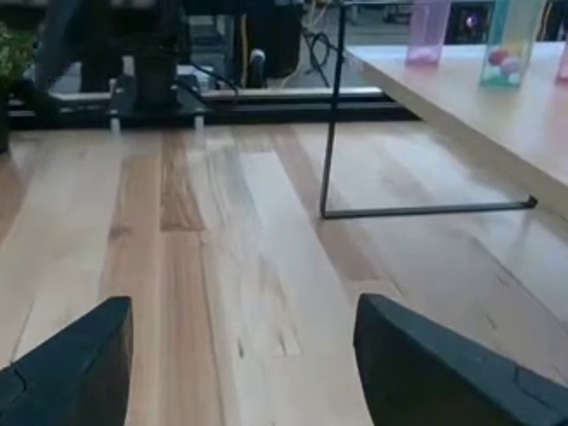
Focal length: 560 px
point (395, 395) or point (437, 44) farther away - point (437, 44)
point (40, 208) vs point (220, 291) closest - point (220, 291)
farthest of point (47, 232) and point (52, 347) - point (47, 232)
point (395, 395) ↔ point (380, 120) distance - 0.726 metres
